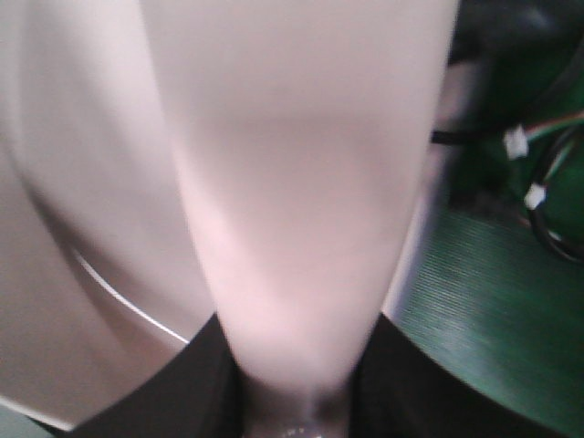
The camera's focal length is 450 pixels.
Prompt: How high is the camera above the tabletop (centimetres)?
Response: Approximately 15.3 cm.

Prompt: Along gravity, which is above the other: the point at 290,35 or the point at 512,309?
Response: The point at 290,35.

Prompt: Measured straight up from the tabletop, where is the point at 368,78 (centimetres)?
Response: Approximately 8.6 cm.

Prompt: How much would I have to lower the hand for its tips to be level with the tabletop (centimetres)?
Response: Approximately 5.0 cm.

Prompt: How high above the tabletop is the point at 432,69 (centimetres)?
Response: Approximately 7.7 cm.

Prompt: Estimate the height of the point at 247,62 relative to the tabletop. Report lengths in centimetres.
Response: Approximately 9.0 cm.

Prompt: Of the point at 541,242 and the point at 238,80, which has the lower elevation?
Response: The point at 541,242.

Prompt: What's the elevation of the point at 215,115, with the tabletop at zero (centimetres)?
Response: Approximately 9.1 cm.

